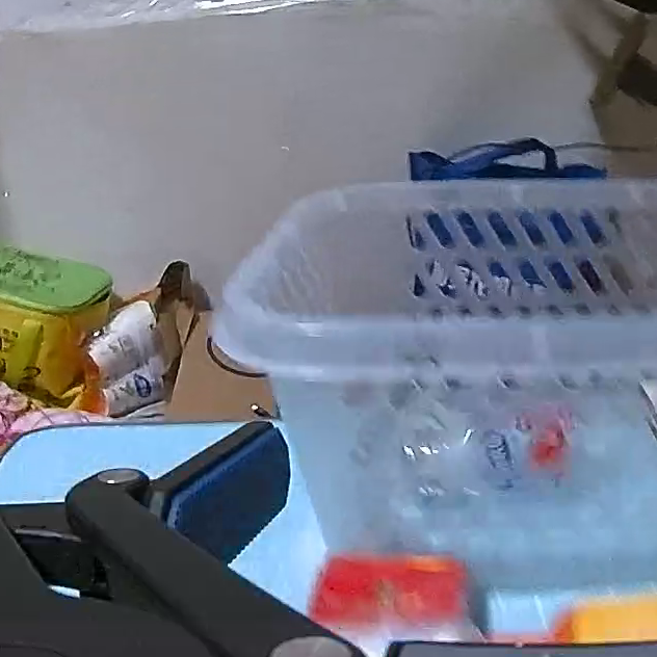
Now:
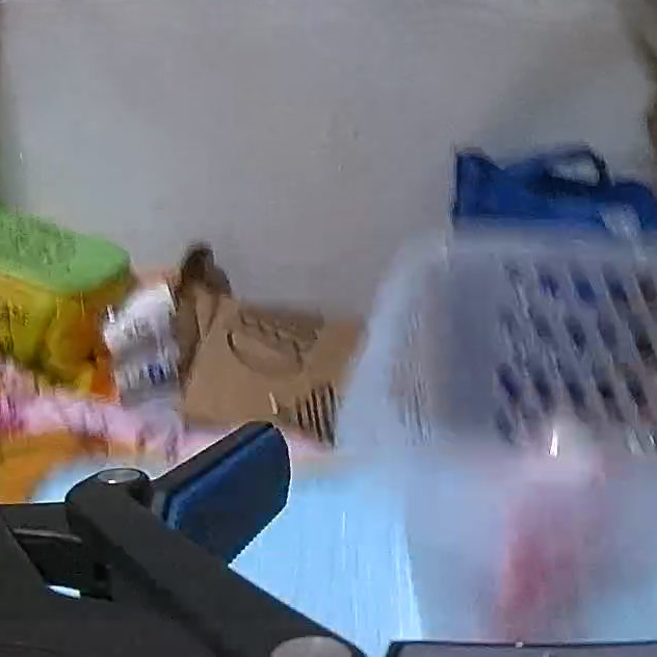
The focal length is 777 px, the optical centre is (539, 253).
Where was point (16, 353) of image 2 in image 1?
[8, 374]
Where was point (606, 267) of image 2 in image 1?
[486, 206]
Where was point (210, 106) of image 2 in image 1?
[176, 128]
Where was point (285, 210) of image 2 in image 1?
[253, 221]
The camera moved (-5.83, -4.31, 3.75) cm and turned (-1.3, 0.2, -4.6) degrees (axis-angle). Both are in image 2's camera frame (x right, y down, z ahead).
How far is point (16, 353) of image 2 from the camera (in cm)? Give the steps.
Match in image 1: (8, 374)
Lens distortion: too large to triangulate
Depth by eye ≈ 80.8 cm
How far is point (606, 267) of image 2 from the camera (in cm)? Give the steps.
Match in image 1: (486, 206)
Lens distortion: small
With the camera's turn undone = (486, 206) rotated by (1.3, -0.2, 4.6) degrees = (488, 184)
Disparity in x = 488 - 606 = -118 px
Pixels from centre = 488 - 539 = -51 px
Depth = (focal length * move right - pixels from centre * move ahead) / disparity = (777 * (-5.83) - (-51) * 3.75) / (-118) = (-4529.91 - (-191.25)) / (-118) = -4338.66 / (-118) = 36.8 cm
